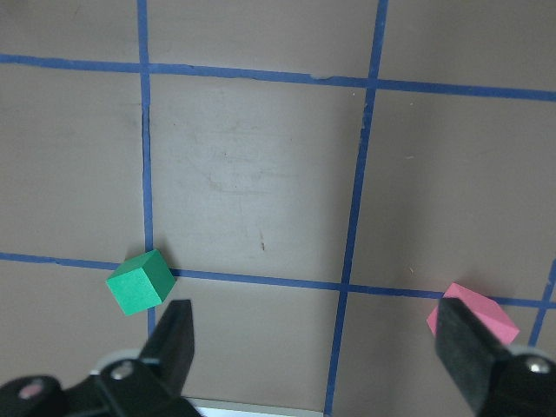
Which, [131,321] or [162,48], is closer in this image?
[162,48]

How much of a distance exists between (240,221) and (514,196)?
1.021 feet

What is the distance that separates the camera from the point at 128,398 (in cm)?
8.8

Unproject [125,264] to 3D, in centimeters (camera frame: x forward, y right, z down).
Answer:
(48.9, -19.2, 6.9)

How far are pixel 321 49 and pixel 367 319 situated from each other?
12.75 inches

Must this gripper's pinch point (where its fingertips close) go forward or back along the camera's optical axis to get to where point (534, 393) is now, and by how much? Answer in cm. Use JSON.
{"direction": "back", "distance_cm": 7.1}

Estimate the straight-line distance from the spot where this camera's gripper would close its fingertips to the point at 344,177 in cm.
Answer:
31.2

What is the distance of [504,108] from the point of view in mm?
424

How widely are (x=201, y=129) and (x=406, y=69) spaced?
22.7 cm

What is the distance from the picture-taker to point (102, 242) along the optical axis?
0.500 m

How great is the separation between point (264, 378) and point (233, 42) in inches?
16.61

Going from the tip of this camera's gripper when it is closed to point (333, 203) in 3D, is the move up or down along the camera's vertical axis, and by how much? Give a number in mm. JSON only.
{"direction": "up", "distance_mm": 43}

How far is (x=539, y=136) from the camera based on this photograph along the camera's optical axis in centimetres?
43.0

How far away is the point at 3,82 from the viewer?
1.467 feet

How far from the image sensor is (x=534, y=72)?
1.350 feet

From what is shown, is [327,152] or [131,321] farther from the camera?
[131,321]

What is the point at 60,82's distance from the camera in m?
0.444

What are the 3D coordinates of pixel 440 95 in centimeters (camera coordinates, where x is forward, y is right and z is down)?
(42.5, 16.2, -11.7)

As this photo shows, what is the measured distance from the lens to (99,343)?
546mm

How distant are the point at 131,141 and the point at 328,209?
0.778ft

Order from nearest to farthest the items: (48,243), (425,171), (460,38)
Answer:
1. (460,38)
2. (425,171)
3. (48,243)

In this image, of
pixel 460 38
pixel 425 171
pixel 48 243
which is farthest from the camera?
pixel 48 243

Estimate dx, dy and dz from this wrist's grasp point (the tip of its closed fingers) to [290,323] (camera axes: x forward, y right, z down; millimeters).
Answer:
(360, -4, 110)

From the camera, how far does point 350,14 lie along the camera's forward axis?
1.333ft

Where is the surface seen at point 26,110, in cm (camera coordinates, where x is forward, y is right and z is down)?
(45.5, -29.1, -10.8)

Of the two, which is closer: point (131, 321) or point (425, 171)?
point (425, 171)

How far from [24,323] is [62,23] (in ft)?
1.266
